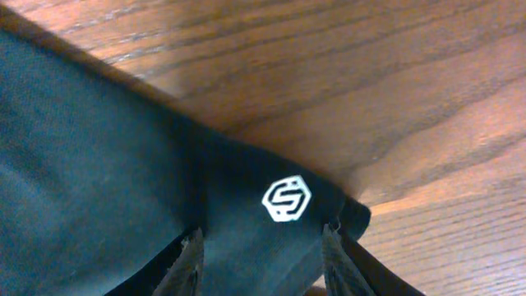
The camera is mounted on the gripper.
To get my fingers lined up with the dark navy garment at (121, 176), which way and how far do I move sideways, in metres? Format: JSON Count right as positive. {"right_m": -0.049}
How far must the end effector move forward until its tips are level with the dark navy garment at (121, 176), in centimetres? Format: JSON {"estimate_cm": 0.9}
